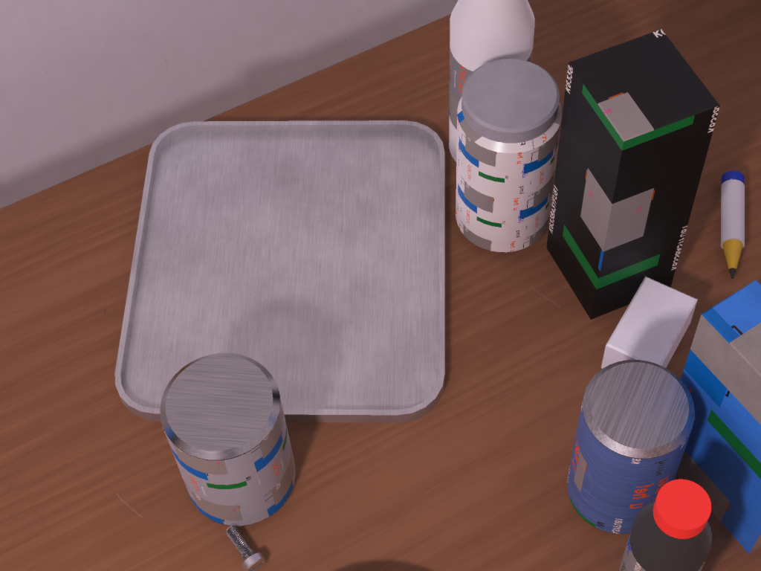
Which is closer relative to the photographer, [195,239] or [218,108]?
[195,239]

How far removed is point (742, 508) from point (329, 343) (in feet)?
1.006

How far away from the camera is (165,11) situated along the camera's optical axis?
4.098 ft

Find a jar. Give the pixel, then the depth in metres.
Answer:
(506,154), 0.880 metres

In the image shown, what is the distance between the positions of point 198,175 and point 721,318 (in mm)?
458

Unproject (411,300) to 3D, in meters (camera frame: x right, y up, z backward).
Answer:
(0.023, -0.011, -0.961)

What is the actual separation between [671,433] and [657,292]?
178mm

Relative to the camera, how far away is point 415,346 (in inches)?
36.98

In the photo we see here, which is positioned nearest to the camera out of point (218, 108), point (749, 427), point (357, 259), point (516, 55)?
point (749, 427)

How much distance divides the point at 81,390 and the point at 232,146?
238 mm

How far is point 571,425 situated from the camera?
0.904m

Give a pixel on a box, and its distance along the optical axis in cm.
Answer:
(627, 169), 80.5 cm

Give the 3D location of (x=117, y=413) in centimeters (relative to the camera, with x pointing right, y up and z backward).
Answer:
(-18.5, -9.0, -92.3)

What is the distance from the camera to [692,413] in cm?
77.3

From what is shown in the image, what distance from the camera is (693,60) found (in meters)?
1.081

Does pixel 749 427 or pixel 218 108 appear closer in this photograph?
pixel 749 427

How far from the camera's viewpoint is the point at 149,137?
1.370 metres

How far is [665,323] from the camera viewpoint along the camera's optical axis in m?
0.906

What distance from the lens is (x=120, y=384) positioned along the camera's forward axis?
92.2 cm
